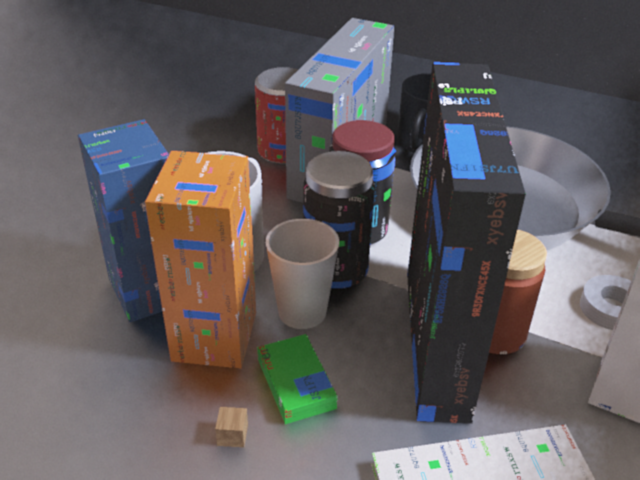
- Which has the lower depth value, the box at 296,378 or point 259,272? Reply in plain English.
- The box at 296,378 is closer.
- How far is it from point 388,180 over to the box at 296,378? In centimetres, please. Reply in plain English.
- It's about 25.4 cm.
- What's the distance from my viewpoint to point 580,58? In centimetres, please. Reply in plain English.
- It's 115.6 cm away.
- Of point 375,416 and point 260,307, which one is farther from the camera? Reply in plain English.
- Point 260,307, I'd say.
